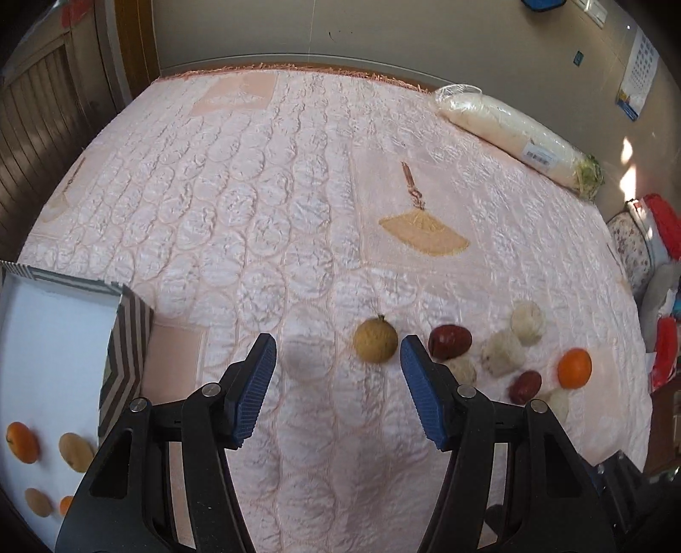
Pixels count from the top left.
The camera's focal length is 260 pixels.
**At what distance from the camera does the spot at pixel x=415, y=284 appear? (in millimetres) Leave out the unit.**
166

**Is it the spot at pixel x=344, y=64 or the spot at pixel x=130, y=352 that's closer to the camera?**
spot at pixel x=130, y=352

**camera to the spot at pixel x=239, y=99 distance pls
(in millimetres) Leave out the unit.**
255

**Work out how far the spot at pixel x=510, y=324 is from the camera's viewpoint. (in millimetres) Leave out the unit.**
162

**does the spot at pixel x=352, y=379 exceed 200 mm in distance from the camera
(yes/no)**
no

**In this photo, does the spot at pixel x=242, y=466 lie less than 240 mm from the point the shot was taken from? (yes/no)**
yes

